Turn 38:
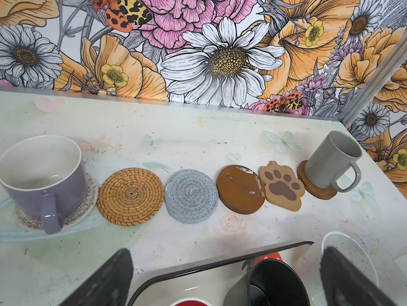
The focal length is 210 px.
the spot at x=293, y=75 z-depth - 63.8 centimeters
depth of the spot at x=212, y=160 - 49.9 centimeters
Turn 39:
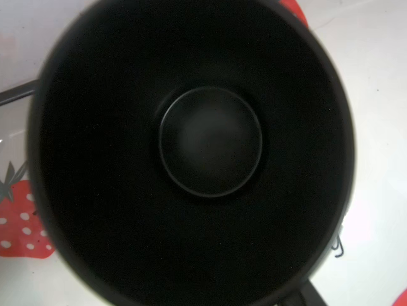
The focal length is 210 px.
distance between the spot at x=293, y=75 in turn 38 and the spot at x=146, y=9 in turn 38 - 44.9 centimeters
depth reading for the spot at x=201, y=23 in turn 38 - 49.0 centimeters
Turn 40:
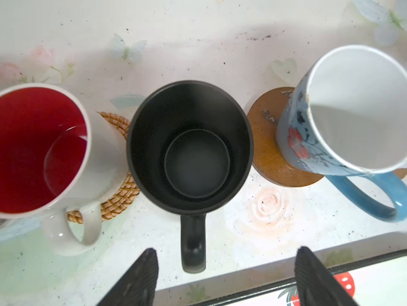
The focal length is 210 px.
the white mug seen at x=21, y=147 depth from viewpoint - 19.4 centimeters
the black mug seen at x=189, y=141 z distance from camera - 23.4 centimeters
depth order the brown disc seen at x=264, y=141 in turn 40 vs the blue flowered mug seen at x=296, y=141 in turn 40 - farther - the brown disc
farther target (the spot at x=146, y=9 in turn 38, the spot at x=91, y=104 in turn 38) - the spot at x=91, y=104 in turn 38
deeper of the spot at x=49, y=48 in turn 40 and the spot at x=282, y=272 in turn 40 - the spot at x=49, y=48 in turn 40
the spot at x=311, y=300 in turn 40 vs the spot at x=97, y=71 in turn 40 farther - the spot at x=97, y=71 in turn 40
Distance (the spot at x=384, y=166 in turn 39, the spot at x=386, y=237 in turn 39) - 4.7 centimeters
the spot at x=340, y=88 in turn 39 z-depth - 4.7 centimeters
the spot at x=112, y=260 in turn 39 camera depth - 6.5 centimeters
